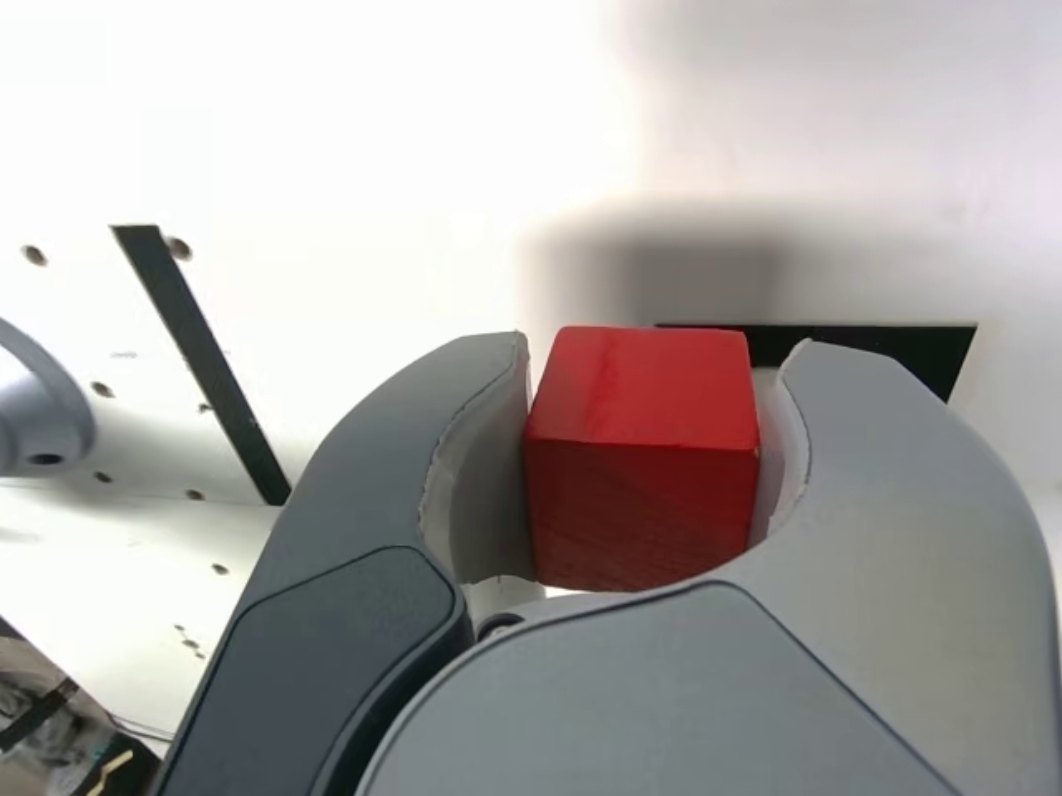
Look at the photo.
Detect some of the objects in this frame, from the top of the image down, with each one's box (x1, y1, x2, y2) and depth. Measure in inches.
1. black tape strip: [111, 226, 290, 506], 9.2 in
2. black tape strip: [659, 323, 977, 401], 8.1 in

